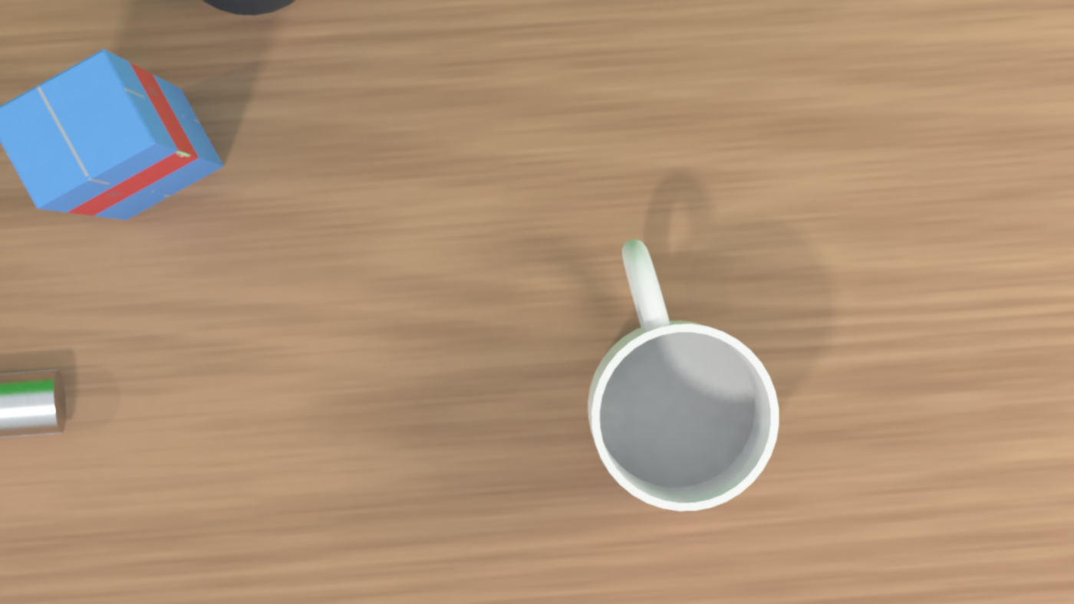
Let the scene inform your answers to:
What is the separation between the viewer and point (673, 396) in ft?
3.68

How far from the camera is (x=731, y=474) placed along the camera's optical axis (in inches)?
42.86

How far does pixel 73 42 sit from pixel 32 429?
165mm

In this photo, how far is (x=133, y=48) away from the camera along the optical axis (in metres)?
1.12

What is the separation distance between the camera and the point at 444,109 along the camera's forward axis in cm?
112.3

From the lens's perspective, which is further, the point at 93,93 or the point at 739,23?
the point at 739,23

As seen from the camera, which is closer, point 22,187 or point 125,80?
point 125,80

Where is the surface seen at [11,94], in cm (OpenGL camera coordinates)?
(-22.3, 8.8, -112.3)

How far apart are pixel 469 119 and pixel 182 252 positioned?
134mm

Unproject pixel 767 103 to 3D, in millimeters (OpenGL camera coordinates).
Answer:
(98, 85, -1123)

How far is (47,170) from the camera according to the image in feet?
3.02

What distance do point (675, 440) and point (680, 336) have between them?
0.04 m

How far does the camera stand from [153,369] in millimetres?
1124

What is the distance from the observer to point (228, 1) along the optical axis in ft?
3.53

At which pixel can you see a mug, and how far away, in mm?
(680, 405), 1120 mm

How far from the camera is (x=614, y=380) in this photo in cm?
112.0

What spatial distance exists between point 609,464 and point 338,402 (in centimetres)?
14.1
